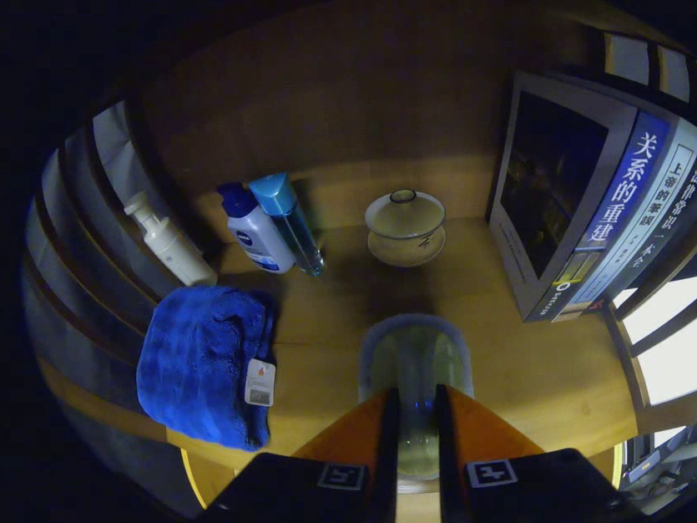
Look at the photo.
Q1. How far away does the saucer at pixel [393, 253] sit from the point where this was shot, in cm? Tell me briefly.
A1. The saucer at pixel [393, 253] has a depth from the camera of 29.8 centimeters.

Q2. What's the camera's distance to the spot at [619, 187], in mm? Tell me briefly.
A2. The spot at [619, 187] lies at roughly 93 millimeters from the camera.

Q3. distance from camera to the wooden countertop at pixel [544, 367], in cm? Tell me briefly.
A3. The depth of the wooden countertop at pixel [544, 367] is 19.1 centimeters.

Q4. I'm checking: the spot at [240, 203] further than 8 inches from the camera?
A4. yes

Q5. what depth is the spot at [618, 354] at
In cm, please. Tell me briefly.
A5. Along the camera's viewing axis, the spot at [618, 354] is 16.3 centimeters out.

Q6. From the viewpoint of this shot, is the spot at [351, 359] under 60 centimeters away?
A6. yes

